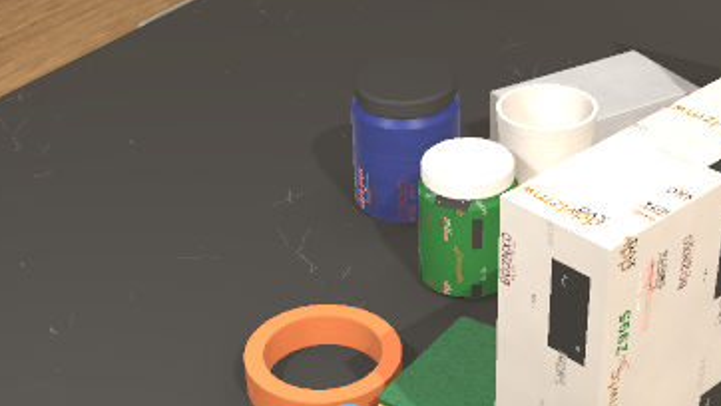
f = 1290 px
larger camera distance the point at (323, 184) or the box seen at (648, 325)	The point at (323, 184).
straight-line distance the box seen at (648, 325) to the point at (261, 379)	10.9 inches.
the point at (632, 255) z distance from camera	22.3 inches.
